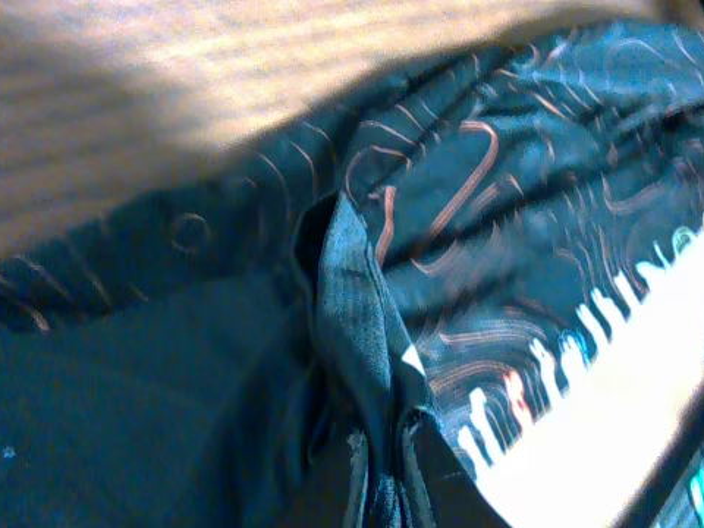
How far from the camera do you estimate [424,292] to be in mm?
264

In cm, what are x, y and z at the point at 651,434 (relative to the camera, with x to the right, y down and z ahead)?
(26.1, 14.9, 39.3)

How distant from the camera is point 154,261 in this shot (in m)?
0.203

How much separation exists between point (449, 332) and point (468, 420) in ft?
0.181

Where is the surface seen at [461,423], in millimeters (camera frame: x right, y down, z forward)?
(65, 94, 277)

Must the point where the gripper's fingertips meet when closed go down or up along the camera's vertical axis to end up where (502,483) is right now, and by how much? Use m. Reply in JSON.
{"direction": "down", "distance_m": 0.110}

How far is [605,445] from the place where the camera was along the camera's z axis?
36.0 centimetres

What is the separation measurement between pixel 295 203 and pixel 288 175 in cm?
1.4

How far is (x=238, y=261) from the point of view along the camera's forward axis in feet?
0.715

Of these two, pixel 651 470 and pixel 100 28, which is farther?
pixel 651 470

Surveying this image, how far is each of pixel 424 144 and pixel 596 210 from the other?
6.31 inches

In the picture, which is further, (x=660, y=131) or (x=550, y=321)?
(x=660, y=131)

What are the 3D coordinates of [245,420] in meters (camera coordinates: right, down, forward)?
(-0.045, 0.067, 0.207)

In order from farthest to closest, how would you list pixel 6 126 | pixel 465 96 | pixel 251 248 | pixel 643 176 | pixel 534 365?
pixel 643 176
pixel 534 365
pixel 465 96
pixel 251 248
pixel 6 126

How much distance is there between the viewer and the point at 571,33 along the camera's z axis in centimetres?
32.4

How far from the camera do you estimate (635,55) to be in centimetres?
33.9

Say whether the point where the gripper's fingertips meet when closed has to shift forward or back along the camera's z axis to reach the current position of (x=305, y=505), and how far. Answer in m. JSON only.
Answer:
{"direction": "back", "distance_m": 0.035}

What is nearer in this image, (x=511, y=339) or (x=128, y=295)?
(x=128, y=295)

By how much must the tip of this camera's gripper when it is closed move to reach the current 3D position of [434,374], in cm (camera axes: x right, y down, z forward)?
(4.1, 2.9, 17.3)

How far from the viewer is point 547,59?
0.310 m

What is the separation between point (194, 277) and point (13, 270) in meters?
0.062

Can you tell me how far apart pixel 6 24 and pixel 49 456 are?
0.519ft

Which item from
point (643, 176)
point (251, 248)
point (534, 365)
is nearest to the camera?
point (251, 248)

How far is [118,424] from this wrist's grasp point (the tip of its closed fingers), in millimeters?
138

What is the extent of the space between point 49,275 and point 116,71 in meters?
0.084

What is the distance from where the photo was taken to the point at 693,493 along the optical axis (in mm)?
394

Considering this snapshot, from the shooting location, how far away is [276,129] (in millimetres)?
229
